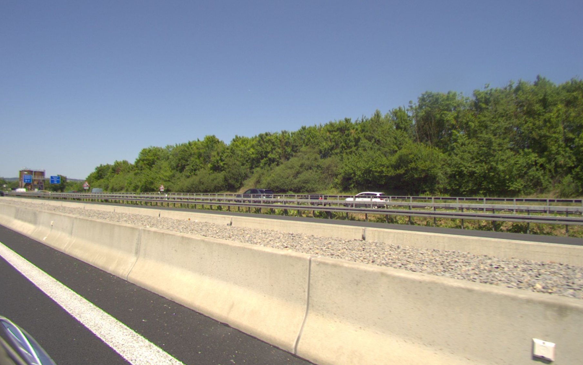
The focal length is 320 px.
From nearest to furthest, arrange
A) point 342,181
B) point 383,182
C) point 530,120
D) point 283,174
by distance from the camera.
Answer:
point 530,120, point 383,182, point 342,181, point 283,174

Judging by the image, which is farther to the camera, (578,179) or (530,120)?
(530,120)

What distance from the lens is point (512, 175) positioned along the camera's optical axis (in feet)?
111

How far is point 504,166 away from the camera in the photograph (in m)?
33.1

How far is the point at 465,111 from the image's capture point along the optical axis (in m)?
37.3

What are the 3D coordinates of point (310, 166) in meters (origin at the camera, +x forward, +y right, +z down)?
(51.56, 2.97, -2.52)

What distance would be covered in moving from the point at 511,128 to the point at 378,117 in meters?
23.1

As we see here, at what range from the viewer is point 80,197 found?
5430 cm

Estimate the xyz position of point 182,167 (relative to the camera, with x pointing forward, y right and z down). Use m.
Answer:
(77.35, -26.19, -3.50)

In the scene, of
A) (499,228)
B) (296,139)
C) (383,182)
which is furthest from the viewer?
(296,139)

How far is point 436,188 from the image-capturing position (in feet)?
121

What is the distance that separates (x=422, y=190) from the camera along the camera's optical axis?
3748 centimetres

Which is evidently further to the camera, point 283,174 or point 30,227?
point 283,174

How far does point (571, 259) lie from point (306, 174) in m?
47.4

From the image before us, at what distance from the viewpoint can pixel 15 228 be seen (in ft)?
36.2

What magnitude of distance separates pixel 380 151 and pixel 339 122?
15037 millimetres

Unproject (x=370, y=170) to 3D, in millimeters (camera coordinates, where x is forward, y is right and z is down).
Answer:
(41600, 10105, -1537)

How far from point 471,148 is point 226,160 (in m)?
46.0

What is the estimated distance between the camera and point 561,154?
32661mm

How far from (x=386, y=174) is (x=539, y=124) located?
16.2 metres

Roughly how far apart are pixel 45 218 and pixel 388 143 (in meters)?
38.9

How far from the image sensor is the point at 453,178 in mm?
36007
